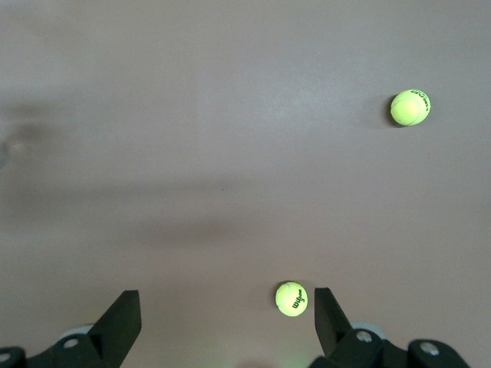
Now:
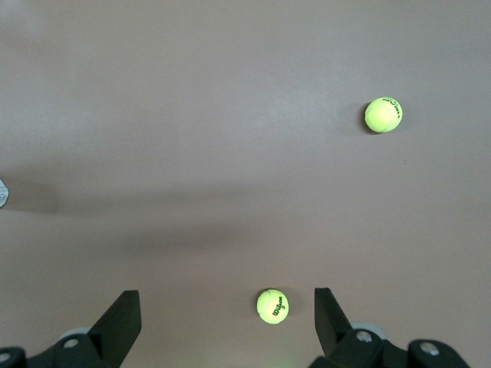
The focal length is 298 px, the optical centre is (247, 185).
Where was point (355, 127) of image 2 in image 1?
[380, 119]
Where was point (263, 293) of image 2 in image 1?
[282, 285]
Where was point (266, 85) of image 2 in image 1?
[290, 75]
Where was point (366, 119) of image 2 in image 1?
[392, 111]
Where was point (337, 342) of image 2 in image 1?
on the gripper
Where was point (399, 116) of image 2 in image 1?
[427, 109]
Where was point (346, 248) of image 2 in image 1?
[366, 242]
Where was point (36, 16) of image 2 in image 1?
out of view
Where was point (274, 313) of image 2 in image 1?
[293, 306]
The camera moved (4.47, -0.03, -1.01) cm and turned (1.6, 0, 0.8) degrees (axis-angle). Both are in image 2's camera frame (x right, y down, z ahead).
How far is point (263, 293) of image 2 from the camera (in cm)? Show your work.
In image 1: (282, 285)
Lens distortion: small
Without the rotation = (282, 285) rotated by (-1.6, 0, -0.8) degrees = (284, 294)
Disparity in x = 284 - 263 = 21 px
Pixels from centre = 284 - 247 = 37 px
Depth = (focal length * move right - pixels from centre * move ahead) / disparity = (298 * 4.47 - 37 * (-1.01)) / 21 = (1332.06 - (-37.37)) / 21 = 1369.43 / 21 = 65.2 cm
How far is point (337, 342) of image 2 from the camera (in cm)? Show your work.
In image 1: it moves with the camera, so can't triangulate
Estimated depth ≈ 11.5 cm
